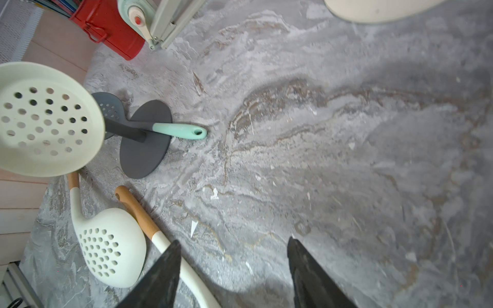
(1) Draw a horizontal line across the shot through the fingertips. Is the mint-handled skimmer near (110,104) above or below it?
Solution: The mint-handled skimmer near (110,104) appears above the fingertips in the shot.
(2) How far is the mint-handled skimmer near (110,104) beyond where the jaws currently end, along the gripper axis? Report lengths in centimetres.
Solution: 30.8cm along the approach axis.
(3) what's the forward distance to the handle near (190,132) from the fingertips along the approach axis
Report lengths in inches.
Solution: 6.7in more.
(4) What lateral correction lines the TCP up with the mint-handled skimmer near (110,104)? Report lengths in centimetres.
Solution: Around 27.3cm to the left.
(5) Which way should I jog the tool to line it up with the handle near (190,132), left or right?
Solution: I'd say left.
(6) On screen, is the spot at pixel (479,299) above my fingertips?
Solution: No.
